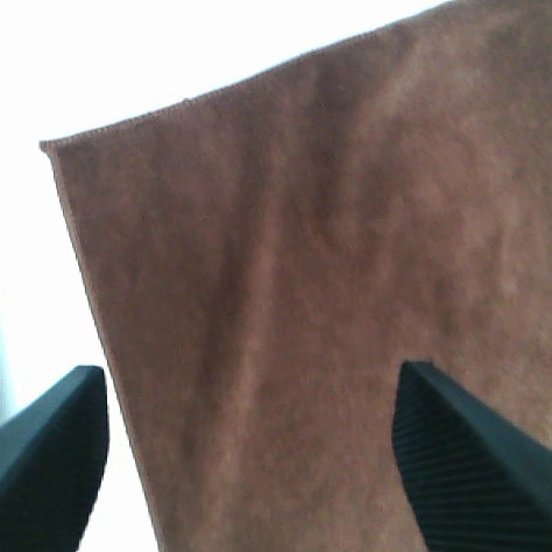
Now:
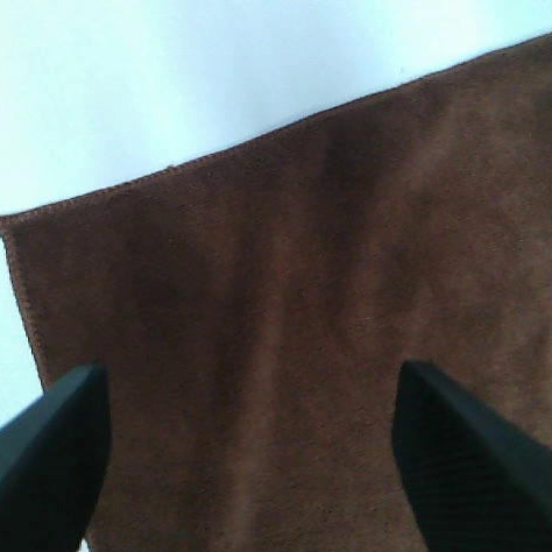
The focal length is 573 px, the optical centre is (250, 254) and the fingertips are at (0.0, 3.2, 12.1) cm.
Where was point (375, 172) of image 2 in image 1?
[355, 100]
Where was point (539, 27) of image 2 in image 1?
out of view
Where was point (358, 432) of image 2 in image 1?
[343, 316]
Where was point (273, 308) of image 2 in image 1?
[271, 213]
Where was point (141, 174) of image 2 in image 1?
[162, 106]
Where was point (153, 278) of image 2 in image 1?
[172, 190]
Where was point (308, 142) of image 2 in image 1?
[300, 75]
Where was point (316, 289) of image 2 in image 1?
[307, 198]
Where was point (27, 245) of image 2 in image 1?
[69, 162]
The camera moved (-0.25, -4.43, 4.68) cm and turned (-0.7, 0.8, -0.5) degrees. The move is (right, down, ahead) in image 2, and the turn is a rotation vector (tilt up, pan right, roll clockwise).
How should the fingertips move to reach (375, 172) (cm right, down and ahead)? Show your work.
Match in image 1: (355, 100)
Lens distortion: small
Without the rotation = (355, 100) rotated by (0.7, -0.8, 0.5) degrees = (348, 94)
Shift in y = 94 - 172 = -78 px
Pixels from centre = 94 - 254 = -160 px
Depth = (focal length · move down - pixels from centre · move ahead) / shift = (573 · (-4.43) - (-160) · 4.68) / (-78) = (-2538.39 - (-748.8)) / (-78) = -1789.59 / (-78) = 22.9 cm
Right of the camera = (x - centre x) · depth / focal length = (375 - 250) · 22.9 / 573 = 5.0 cm
Down from the camera = (y - centre y) · depth / focal length = (172 - 254) · 22.9 / 573 = -3.3 cm
Offset = (right, down, depth) - fingertips = (5.0, -3.3, 22.9) - (0.0, 3.2, 12.1) = (5.0, -6.5, 10.8) cm
If I closed now, would that point be between the fingertips? no
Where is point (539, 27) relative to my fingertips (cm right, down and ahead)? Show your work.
Match in image 1: out of view, so can't triangulate
Estimated depth ≈ 23.9 cm
Right of the camera ≈ 11.9 cm
Down from the camera ≈ -9.3 cm
Offset = (right, down, depth) - fingertips = (11.9, -9.3, 23.9) - (0.0, 3.2, 12.1) = (11.9, -12.5, 11.8) cm
If I closed now, would that point be between the fingertips? no
